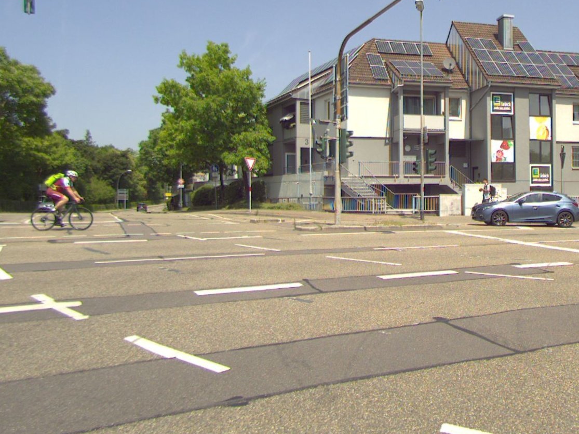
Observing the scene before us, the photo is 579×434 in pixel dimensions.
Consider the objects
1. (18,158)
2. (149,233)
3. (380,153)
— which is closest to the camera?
(149,233)

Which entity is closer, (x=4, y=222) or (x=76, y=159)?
(x=4, y=222)

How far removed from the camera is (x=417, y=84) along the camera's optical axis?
30966 mm

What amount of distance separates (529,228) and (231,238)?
405 inches

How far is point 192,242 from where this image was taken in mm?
12245

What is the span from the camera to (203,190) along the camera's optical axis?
53913mm

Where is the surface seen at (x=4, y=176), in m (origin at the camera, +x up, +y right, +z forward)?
(4.61, -31.67, 63.31)

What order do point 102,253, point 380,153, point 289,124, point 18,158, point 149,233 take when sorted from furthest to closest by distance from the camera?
1. point 18,158
2. point 289,124
3. point 380,153
4. point 149,233
5. point 102,253

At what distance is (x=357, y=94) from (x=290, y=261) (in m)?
24.2

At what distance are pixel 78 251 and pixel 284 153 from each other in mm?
28953

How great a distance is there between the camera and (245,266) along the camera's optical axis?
8928 millimetres

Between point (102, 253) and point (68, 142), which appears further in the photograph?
point (68, 142)

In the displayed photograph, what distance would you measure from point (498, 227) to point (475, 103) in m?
16.6

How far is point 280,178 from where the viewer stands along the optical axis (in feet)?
128

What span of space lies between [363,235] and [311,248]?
3252 millimetres

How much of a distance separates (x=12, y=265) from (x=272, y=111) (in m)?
32.0

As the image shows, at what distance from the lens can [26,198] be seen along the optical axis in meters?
67.2

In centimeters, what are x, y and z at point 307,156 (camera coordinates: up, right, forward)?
(431, 140, 3794)

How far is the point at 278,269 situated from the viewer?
28.4 ft

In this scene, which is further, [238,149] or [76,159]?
[76,159]

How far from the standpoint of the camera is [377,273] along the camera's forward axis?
8.27 metres

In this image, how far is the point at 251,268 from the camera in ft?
28.7

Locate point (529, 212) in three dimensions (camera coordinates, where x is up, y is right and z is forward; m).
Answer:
(0.14, 9.75, 19.62)
